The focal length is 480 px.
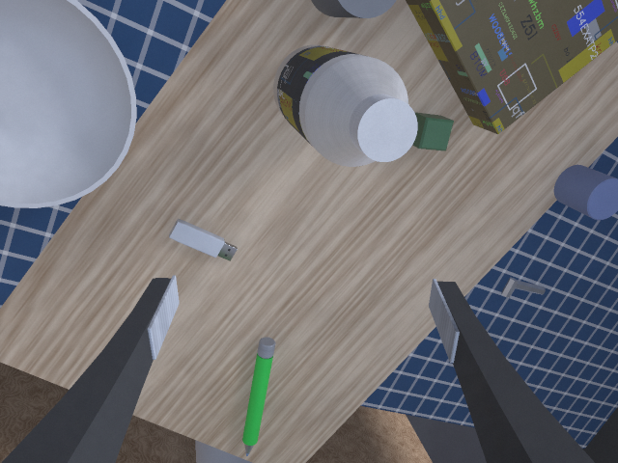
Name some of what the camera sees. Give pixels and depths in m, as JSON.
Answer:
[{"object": "cylinder", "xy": [587, 192], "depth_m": 0.400}, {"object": "hex key", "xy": [521, 286], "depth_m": 0.467}, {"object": "bottle", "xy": [346, 105], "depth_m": 0.237}, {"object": "USB stick", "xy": [202, 240], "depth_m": 0.366}, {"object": "marker", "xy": [258, 392], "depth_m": 0.432}, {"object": "bowl", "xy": [60, 103], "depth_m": 0.309}]

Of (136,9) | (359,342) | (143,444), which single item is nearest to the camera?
(136,9)

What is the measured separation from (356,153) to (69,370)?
30.5cm

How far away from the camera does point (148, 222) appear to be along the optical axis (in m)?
0.359

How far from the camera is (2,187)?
0.988 feet

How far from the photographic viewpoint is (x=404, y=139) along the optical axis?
22.9 centimetres

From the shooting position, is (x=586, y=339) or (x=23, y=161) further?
(x=586, y=339)

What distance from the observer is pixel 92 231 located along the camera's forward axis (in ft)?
1.152

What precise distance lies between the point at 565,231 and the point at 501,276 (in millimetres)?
74

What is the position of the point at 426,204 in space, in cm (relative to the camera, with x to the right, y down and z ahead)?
(10.0, -2.3, 41.1)

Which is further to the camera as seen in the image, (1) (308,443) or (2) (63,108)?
(1) (308,443)

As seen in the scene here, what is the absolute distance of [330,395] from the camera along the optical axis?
475 millimetres

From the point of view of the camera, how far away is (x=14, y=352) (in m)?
0.375

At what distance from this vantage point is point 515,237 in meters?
0.449

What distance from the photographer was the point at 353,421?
88.3cm

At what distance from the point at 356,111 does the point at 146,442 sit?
590 millimetres

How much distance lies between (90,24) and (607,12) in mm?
344

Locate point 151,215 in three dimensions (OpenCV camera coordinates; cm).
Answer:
(-11.7, -1.2, 35.7)
